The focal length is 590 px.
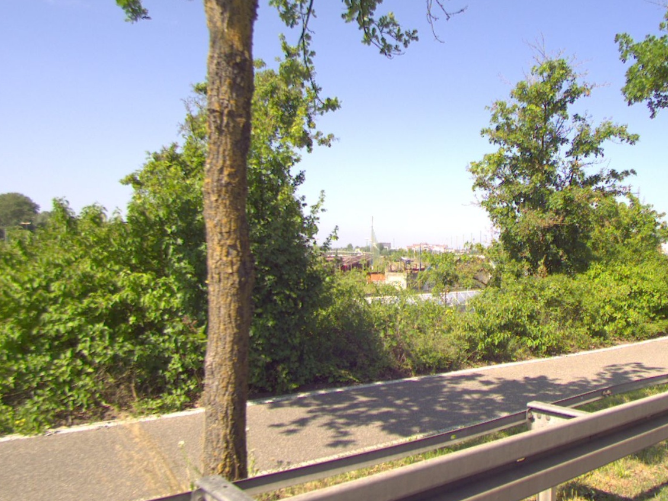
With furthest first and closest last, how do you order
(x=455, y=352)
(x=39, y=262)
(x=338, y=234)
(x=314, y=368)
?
(x=455, y=352) → (x=338, y=234) → (x=314, y=368) → (x=39, y=262)

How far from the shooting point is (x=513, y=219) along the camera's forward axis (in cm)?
1437

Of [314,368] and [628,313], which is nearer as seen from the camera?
[314,368]

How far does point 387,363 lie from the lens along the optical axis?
23.7ft

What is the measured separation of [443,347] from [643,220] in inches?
544

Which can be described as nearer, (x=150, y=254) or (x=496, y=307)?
(x=150, y=254)

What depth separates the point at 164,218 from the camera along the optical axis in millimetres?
6183

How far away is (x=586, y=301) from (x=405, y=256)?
3772 mm

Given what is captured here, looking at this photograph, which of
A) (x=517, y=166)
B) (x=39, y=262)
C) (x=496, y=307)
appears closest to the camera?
(x=39, y=262)

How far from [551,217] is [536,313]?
346 centimetres

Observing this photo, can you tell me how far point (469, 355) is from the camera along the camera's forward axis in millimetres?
8406

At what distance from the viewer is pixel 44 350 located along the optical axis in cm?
555

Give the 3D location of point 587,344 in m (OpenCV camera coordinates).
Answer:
(4.61, 1.64, 10.22)

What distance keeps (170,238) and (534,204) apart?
1072 cm

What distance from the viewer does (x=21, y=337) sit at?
559 centimetres

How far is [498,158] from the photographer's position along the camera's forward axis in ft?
49.5

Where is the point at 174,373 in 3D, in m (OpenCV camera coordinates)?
(-1.50, 1.14, 5.77)

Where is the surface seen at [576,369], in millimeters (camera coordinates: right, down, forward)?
(3500, 1641, 8107)

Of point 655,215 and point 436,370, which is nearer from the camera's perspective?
point 436,370

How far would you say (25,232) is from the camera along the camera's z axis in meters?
6.14

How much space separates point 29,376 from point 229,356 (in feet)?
5.45

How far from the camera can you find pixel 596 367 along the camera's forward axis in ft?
27.3

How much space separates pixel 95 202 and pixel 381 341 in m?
3.66
